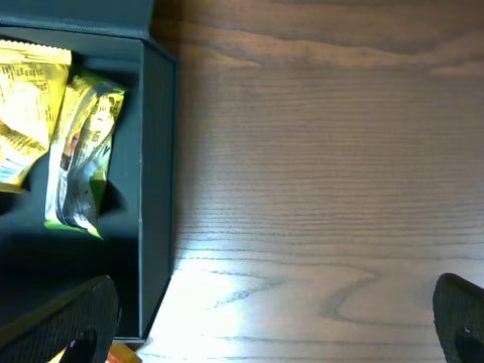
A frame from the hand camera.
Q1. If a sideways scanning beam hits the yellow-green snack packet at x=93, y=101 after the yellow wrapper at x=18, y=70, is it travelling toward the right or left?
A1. right

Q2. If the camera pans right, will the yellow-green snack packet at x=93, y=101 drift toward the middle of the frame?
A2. no

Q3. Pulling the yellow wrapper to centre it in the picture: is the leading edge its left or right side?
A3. right

